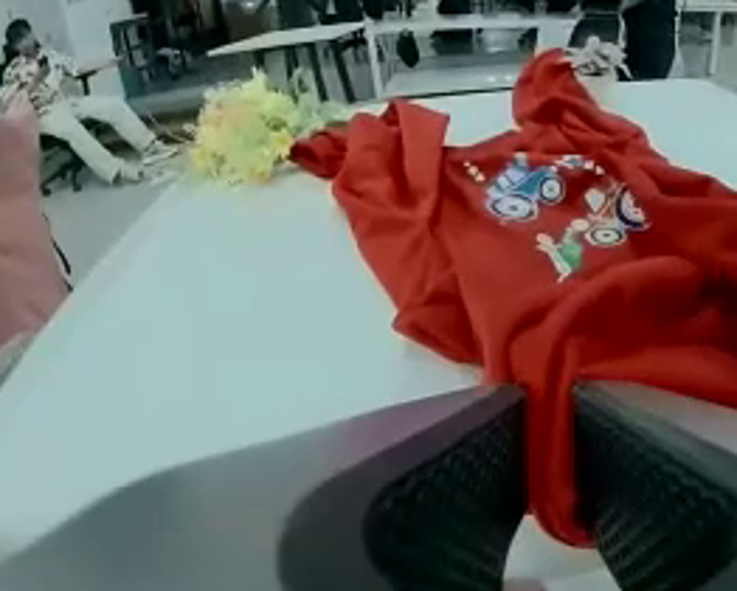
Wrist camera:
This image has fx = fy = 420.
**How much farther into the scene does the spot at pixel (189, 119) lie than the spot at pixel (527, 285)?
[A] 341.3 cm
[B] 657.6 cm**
[A]

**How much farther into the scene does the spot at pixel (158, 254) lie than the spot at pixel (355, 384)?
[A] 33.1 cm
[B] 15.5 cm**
[B]

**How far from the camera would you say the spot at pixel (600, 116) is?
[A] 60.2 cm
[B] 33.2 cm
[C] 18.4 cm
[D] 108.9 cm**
[B]

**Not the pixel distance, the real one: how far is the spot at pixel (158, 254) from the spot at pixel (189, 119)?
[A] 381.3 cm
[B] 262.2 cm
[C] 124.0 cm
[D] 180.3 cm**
[A]

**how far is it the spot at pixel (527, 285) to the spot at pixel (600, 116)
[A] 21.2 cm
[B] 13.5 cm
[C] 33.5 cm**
[A]

